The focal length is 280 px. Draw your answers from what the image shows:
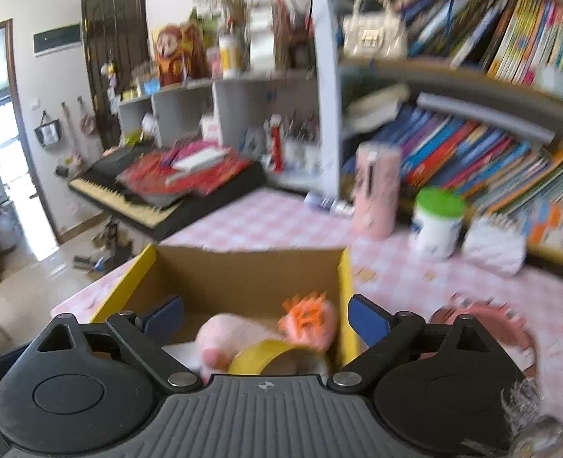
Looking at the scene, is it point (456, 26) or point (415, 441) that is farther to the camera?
point (456, 26)

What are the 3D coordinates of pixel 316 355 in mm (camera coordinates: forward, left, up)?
(235, -33, -114)

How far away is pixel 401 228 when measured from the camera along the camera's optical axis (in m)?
0.531

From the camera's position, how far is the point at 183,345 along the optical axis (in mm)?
290

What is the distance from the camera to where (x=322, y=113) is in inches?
21.21

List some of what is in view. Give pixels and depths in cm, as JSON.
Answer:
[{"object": "white jar", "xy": [437, 222], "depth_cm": 40.4}, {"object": "pink cylinder", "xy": [377, 192], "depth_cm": 46.3}]

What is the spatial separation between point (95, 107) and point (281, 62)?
2226mm

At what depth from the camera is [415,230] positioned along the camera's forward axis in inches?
17.68

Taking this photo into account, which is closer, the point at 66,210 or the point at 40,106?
the point at 40,106

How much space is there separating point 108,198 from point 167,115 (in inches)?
18.53

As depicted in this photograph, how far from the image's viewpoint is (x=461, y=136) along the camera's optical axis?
464mm

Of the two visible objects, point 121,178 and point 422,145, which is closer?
point 422,145

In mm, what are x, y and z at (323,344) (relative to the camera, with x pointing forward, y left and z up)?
(248, -41, -109)

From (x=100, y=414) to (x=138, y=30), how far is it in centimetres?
180.5

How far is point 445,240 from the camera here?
414 mm

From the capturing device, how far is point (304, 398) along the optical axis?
5.0 centimetres

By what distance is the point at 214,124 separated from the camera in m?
0.869

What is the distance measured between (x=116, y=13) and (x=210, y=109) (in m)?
1.210
